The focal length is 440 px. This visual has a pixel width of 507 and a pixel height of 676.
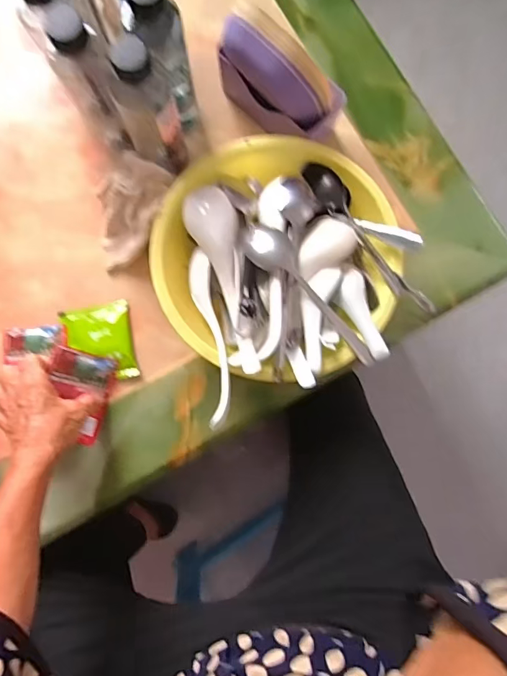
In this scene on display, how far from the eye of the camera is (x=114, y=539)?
63.0cm

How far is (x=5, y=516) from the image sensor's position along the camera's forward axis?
0.337 m

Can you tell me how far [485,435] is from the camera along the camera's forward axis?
3.570 ft

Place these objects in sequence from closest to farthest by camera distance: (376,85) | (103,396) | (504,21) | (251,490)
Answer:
(103,396) → (376,85) → (251,490) → (504,21)

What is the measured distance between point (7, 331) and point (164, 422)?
0.679ft

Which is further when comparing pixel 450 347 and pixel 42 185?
pixel 450 347

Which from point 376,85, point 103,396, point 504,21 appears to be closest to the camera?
point 103,396

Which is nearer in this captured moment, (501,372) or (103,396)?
(103,396)

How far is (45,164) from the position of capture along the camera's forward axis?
0.538 m

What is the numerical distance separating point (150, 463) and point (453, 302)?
0.392m

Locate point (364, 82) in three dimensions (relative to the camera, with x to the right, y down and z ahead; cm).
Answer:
(13.7, -31.5, 54.9)

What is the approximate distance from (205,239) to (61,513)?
327mm

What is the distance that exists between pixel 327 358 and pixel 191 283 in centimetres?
16.2

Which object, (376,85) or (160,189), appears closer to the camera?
(160,189)

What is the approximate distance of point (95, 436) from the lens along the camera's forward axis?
1.623ft

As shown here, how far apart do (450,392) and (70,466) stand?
0.889m

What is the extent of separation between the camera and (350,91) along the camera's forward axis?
55.3 centimetres

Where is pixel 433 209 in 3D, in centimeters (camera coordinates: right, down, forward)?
(21.6, -15.5, 53.5)

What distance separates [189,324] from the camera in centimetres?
44.8

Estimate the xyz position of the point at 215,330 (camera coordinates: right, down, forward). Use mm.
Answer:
(-38, -8, 446)

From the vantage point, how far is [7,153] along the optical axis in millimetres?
541

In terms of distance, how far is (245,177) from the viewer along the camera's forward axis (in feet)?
1.600

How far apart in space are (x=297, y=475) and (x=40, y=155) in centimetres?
49.0
